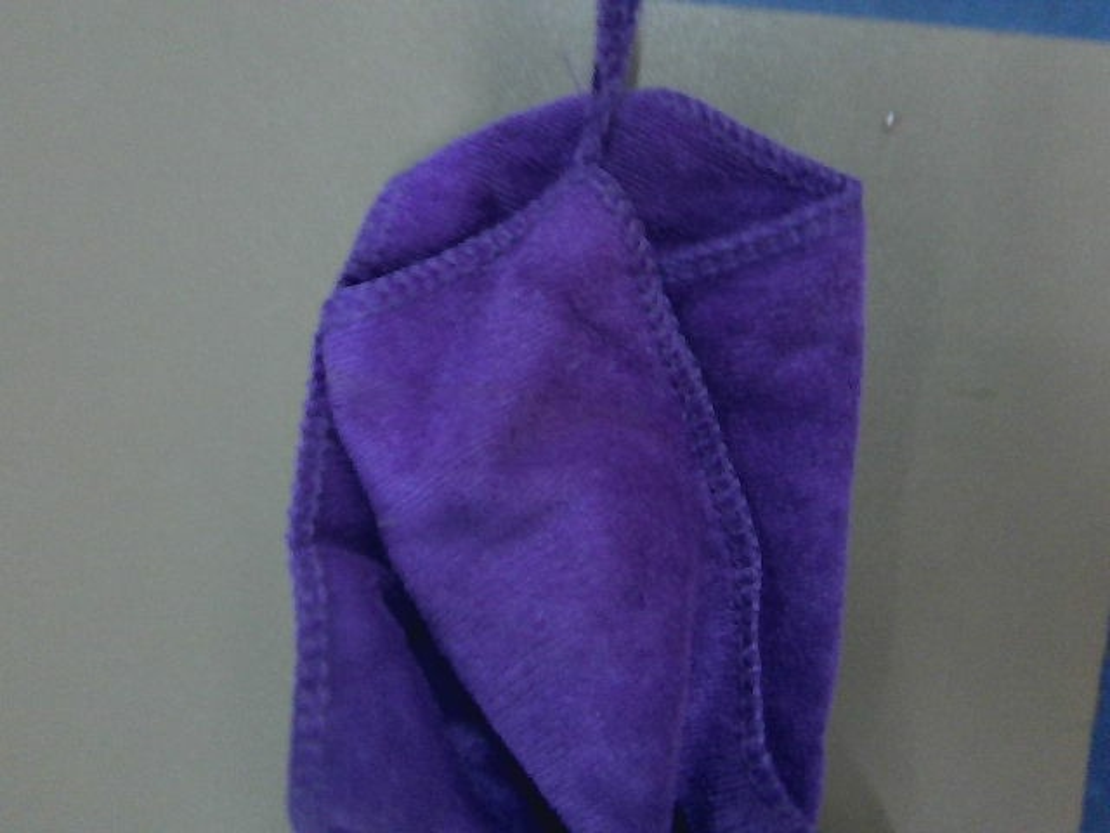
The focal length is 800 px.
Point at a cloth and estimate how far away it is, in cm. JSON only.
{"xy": [568, 516], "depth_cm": 14.2}
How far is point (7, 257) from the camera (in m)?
0.177
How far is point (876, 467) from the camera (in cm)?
16.8
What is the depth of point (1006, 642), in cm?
16.7
